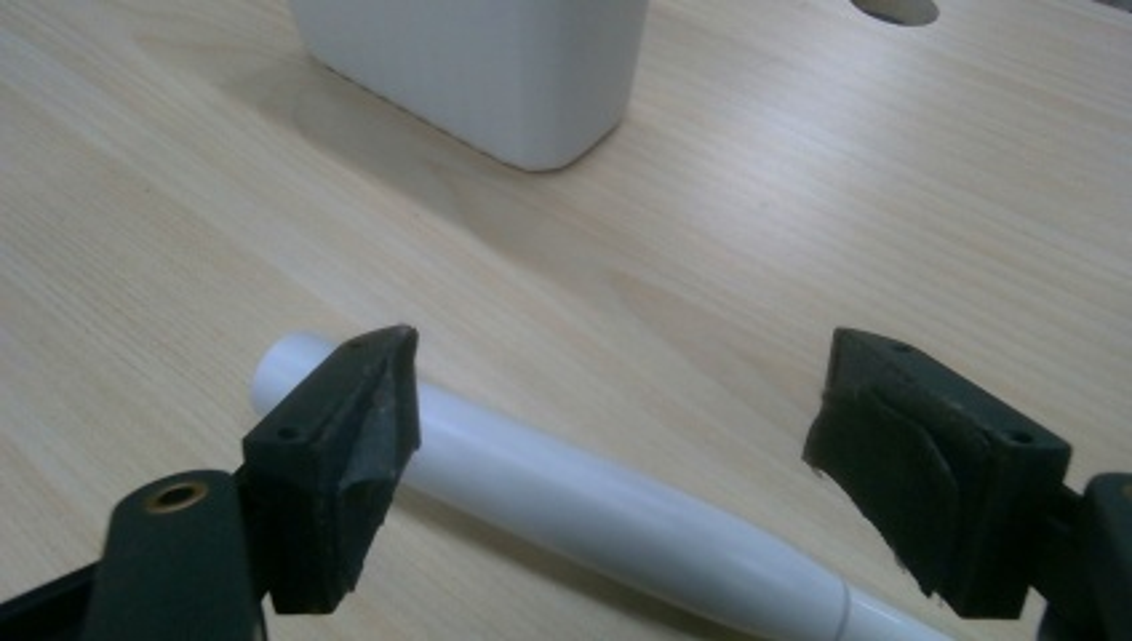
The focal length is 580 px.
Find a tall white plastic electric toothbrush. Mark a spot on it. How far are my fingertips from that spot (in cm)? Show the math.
Where the fingertips would meet: pixel (610, 354), depth: about 11.2 cm
Tall white plastic electric toothbrush: pixel (588, 508), depth: about 13.4 cm
Forward = object depth - fingertip depth = 13.4 - 11.2 = 2.2 cm
Right of the fingertips: about -0.3 cm
Down from the fingertips: about 3.7 cm
Distance = sqrt(forward^2 + right^2 + down^2) = sqrt(2.2^2 + (-0.3)^2 + 3.7^2) = 4.3 cm
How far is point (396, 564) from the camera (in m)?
0.144
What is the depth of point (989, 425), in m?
0.067
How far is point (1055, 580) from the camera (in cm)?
6.3
